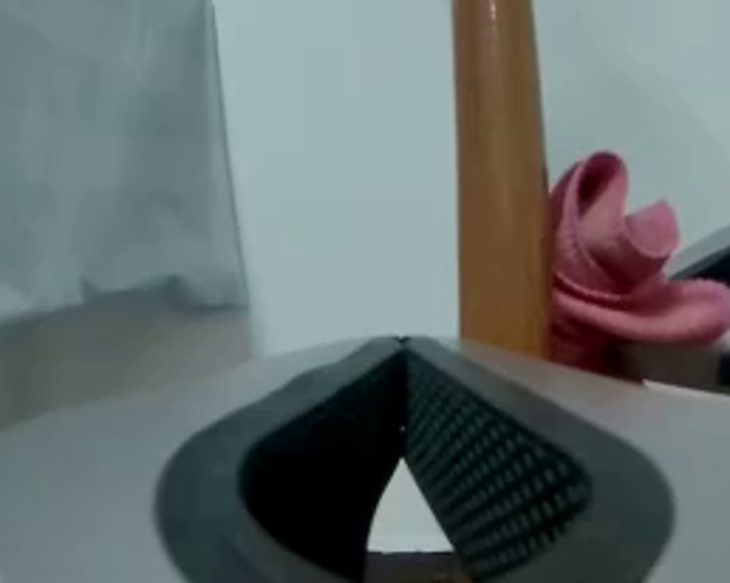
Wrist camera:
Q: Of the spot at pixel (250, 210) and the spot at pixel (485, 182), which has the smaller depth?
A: spot at pixel (485, 182)
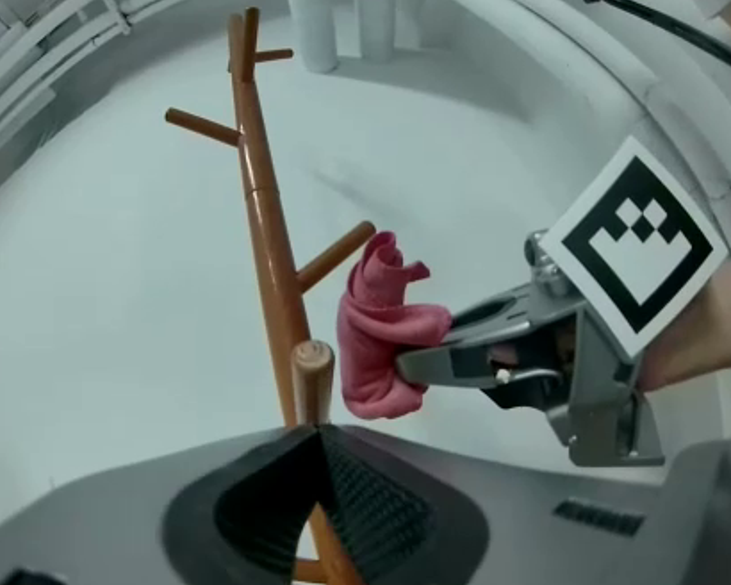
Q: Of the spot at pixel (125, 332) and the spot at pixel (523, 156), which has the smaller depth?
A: spot at pixel (125, 332)
